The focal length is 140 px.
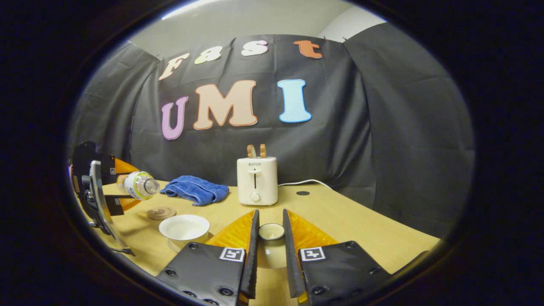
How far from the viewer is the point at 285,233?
96mm

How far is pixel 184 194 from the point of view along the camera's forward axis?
0.427 metres

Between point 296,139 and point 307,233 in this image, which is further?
point 296,139

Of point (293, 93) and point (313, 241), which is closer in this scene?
point (313, 241)

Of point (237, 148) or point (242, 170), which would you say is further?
point (237, 148)

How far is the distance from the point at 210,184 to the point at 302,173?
45.0 cm

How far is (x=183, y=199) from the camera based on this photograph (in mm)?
432

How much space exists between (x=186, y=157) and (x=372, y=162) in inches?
40.63

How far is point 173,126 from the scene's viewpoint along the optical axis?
70.4 centimetres

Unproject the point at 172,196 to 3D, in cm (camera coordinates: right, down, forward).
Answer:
(-41.4, 19.2, 43.0)

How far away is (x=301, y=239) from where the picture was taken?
83 millimetres

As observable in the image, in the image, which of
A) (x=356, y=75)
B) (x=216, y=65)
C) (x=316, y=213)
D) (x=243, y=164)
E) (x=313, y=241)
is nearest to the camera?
(x=313, y=241)

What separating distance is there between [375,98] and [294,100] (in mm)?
450

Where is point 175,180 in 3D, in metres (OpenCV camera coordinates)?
(-0.412, 0.118, 0.467)

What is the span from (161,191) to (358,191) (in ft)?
3.142

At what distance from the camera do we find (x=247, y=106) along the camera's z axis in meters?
0.716

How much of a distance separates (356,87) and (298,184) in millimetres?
709

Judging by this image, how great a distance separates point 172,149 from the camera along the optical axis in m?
0.709

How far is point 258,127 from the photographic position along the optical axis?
2.370ft

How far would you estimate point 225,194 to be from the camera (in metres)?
0.525

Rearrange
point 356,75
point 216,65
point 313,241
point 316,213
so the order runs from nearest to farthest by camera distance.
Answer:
point 313,241, point 316,213, point 356,75, point 216,65

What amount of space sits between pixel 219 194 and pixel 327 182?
52.1cm

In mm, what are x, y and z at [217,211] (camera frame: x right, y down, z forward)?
(-171, 194, 369)
